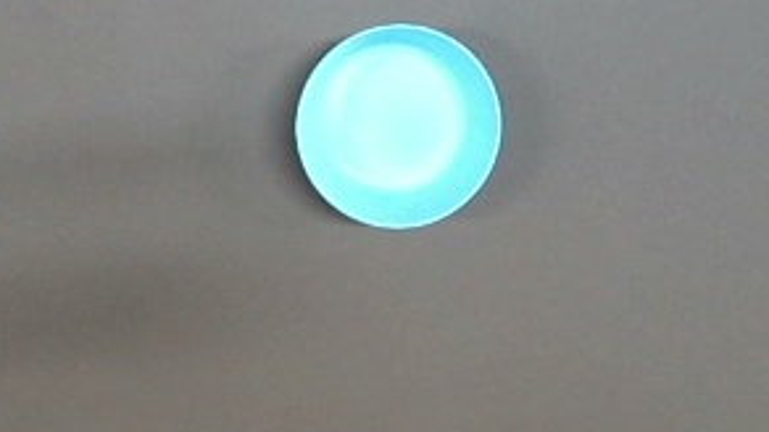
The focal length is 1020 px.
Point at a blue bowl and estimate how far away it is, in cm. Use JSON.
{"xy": [401, 119], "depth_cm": 63.7}
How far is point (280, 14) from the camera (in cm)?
63.4
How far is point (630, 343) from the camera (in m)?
0.66
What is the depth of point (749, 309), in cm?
65.2
